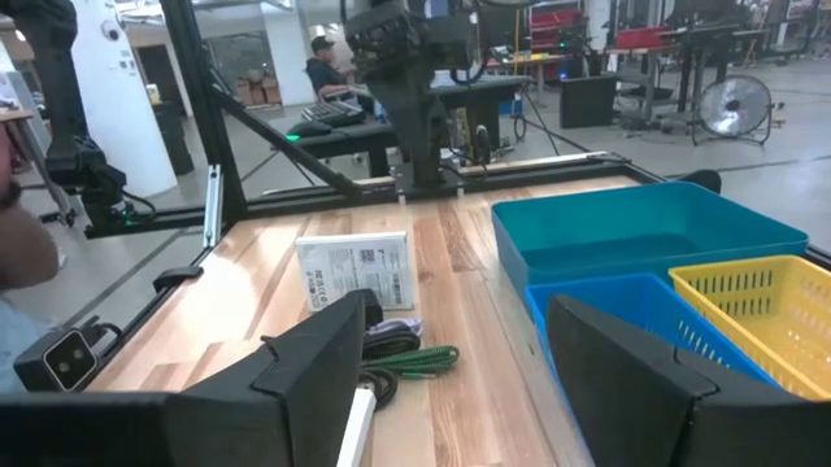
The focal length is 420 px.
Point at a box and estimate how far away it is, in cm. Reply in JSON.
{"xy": [351, 263], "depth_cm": 44.2}
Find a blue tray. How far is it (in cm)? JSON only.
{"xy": [636, 297], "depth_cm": 36.0}
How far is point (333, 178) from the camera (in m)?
0.771
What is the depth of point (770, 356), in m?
0.262
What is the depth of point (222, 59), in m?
3.764
